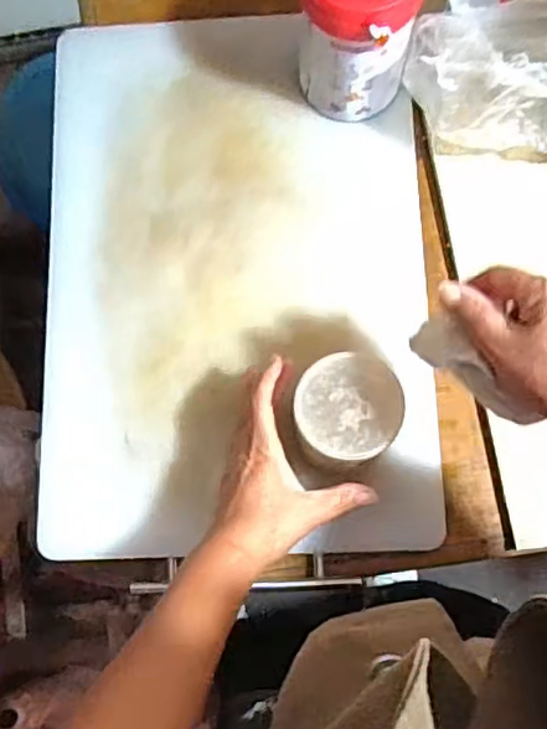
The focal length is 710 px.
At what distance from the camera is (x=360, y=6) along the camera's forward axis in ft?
1.87

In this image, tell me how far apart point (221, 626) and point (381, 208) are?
418 mm

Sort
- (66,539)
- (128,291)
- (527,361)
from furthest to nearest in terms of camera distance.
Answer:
(128,291) > (66,539) > (527,361)

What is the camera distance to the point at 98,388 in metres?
0.64

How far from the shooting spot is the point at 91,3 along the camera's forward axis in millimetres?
769

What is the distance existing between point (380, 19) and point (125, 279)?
1.009 feet

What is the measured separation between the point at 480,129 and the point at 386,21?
13.6 centimetres

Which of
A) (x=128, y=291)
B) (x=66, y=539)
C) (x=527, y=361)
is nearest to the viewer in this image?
(x=527, y=361)

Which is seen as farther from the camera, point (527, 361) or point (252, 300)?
point (252, 300)

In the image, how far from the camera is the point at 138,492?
0.61 meters

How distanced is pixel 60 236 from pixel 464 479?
1.436 feet

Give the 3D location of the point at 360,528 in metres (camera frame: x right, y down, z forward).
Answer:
(0.087, 0.165, 0.704)

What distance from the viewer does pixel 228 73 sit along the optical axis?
713 millimetres

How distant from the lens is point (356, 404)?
53.5 cm

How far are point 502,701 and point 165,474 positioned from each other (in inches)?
15.68

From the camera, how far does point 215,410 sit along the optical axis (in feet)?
2.05

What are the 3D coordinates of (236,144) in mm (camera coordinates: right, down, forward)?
(-36, -212, 699)

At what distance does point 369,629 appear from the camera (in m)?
0.39

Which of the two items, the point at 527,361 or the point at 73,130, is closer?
the point at 527,361

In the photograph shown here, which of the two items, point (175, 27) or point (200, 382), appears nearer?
point (200, 382)

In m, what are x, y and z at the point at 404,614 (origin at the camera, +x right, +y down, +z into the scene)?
(0.075, 0.142, 0.398)

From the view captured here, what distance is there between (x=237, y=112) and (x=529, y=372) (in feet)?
1.37

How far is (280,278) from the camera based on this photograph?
0.68 metres
